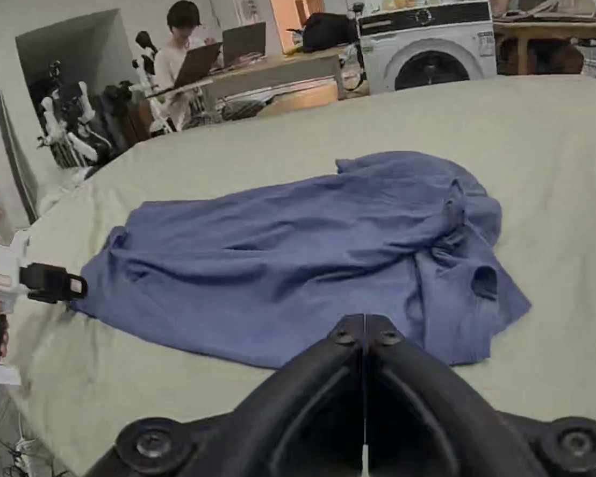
Does the spot at (176, 141) or the spot at (379, 129) sit farther from the camera?

the spot at (176, 141)

Answer this for the image: the spot at (341, 1) closer to the camera than the spot at (555, 105)? Answer yes or no.

no

depth check: the spot at (215, 226) beyond the spot at (295, 223)? Answer yes or no.

yes

